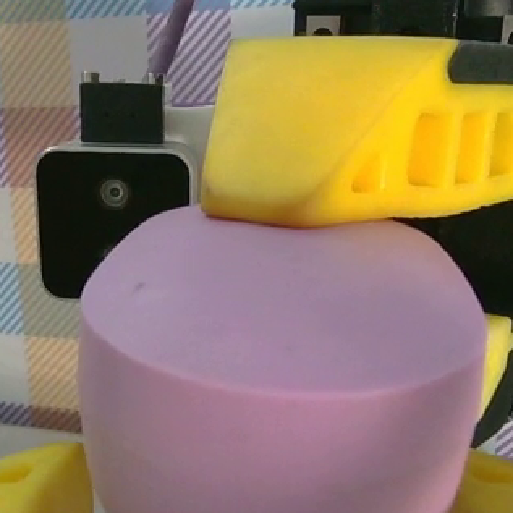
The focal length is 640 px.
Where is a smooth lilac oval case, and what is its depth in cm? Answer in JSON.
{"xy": [280, 377], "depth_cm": 4.9}
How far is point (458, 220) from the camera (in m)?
0.138
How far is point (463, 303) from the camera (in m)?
0.064
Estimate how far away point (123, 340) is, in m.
0.053
